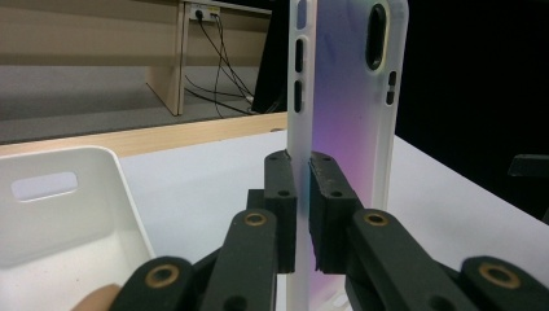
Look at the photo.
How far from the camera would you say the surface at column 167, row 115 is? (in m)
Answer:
About 1.718 m
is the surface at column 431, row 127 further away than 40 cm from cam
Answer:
Yes
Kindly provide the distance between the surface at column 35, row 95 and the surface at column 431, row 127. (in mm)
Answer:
About 1993 mm
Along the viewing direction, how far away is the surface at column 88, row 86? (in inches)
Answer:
About 70.3 in
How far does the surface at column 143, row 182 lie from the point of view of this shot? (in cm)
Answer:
About 33.8 cm
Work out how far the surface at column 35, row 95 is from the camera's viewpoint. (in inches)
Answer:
About 61.8 in
